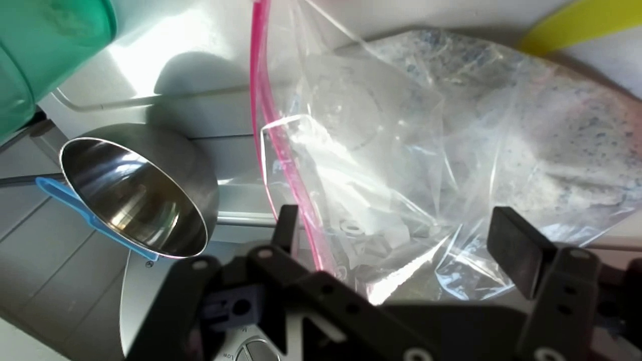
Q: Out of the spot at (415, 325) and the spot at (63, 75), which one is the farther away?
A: The spot at (63, 75).
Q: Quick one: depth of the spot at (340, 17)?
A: About 19.6 centimetres.
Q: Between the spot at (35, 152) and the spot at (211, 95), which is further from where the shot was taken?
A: The spot at (35, 152).
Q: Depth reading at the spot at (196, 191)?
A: About 25.6 centimetres.
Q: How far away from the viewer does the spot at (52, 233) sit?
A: About 52.5 centimetres.
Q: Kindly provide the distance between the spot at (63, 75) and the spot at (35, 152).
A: About 37.6 centimetres.
